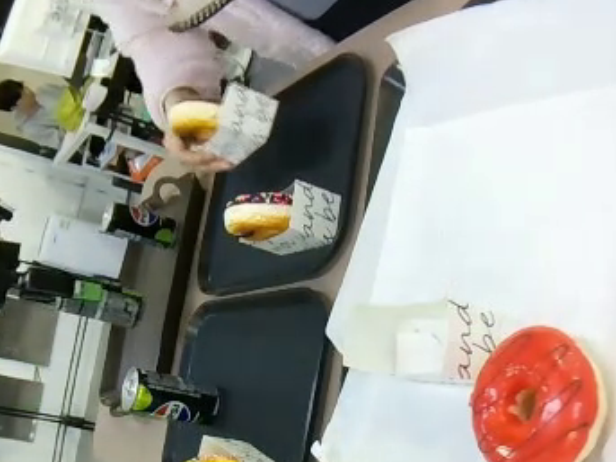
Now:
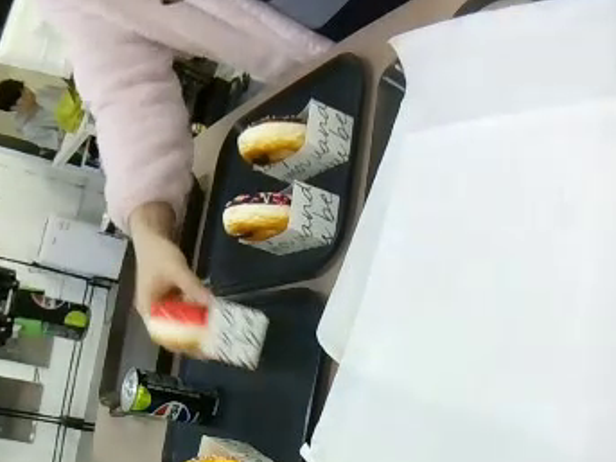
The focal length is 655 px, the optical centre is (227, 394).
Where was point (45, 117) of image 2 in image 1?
[46, 116]
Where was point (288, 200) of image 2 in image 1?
[289, 200]
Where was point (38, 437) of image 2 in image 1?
[38, 436]
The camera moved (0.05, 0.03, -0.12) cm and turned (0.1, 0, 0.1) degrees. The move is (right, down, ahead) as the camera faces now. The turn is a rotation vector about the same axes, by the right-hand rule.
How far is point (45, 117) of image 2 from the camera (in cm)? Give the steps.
Match in image 1: (46, 116)
Lens distortion: too large to triangulate
Depth by eye ≈ 304.8 cm
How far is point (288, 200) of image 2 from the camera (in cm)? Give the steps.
Match in image 1: (289, 200)
Lens distortion: small
With the camera's turn undone = (289, 200) rotated by (-0.1, 0, -0.1) degrees = (289, 201)
Shift in x = 289 - 288 = 1 px, too small to triangulate
Depth by eye ≈ 58.9 cm
